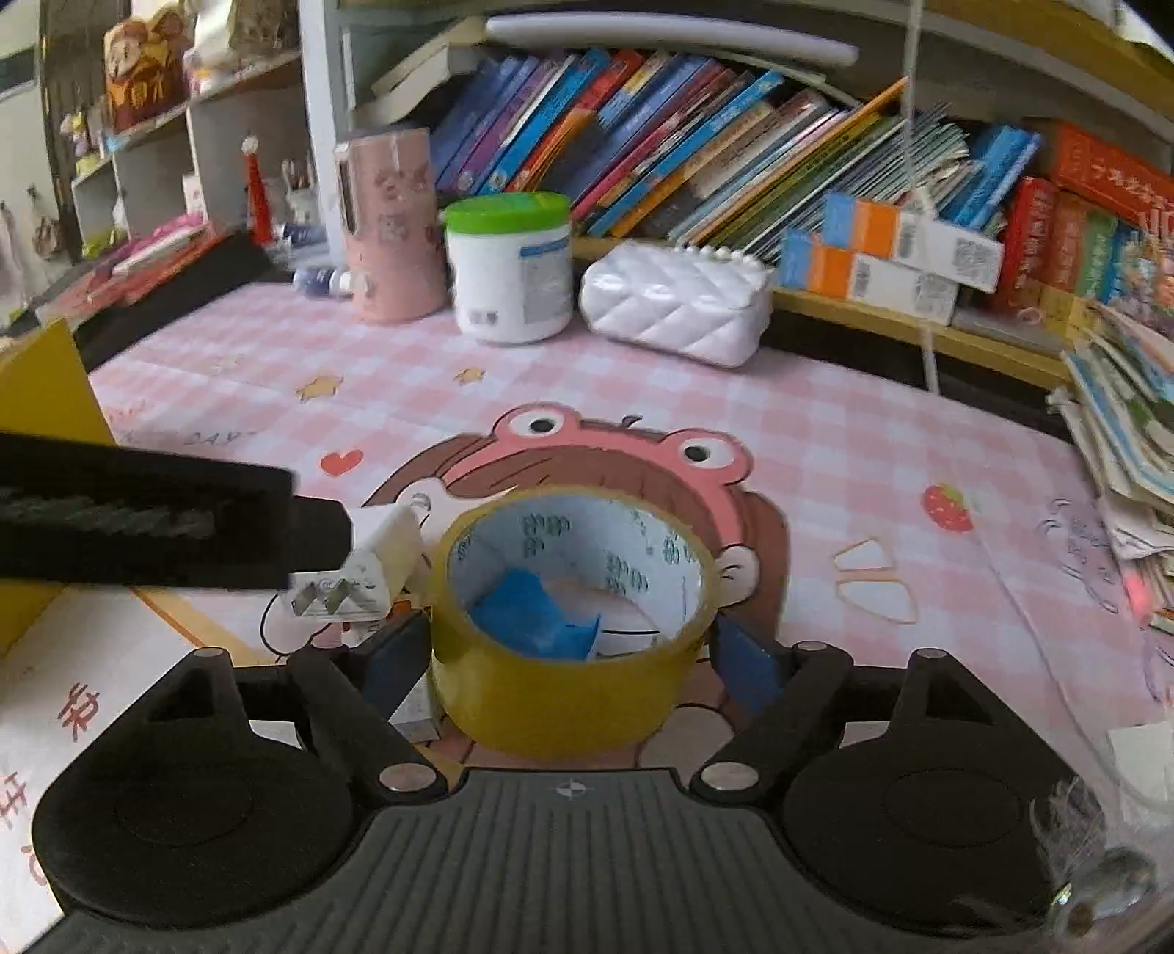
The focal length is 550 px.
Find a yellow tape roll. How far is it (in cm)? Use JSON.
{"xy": [527, 707], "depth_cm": 12.2}
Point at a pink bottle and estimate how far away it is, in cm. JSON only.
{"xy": [385, 177], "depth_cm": 36.1}
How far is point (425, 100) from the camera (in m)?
0.440
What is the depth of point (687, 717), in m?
0.170
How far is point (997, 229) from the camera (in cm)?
31.0
